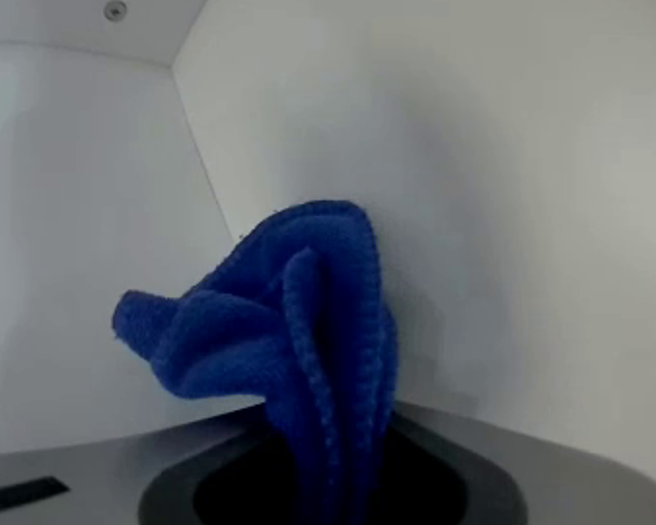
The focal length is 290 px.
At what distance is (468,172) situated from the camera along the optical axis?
0.078 m

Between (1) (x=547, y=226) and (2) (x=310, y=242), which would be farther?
(2) (x=310, y=242)

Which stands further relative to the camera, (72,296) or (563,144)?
(72,296)

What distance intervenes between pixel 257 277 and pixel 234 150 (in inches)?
3.57

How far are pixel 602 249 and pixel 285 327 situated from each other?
0.300 feet

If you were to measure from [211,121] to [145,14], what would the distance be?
98 mm

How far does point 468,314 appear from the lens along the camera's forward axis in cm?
8.5

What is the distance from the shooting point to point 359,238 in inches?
3.92

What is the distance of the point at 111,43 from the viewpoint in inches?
6.00

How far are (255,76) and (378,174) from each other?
0.300 feet

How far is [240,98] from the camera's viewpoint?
0.145 metres

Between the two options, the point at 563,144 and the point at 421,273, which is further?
the point at 421,273

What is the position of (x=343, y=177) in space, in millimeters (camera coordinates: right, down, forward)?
(6, -32, 108)

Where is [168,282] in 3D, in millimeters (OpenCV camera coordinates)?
(-86, 11, 148)

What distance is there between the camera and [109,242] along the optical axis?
13.2 cm

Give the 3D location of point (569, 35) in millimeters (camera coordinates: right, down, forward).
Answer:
(62, -59, 51)

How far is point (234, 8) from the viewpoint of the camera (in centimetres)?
14.0

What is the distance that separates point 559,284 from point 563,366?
0.079 feet

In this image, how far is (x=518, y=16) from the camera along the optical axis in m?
0.058

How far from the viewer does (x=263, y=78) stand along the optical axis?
0.130m

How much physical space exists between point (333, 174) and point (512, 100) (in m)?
0.067
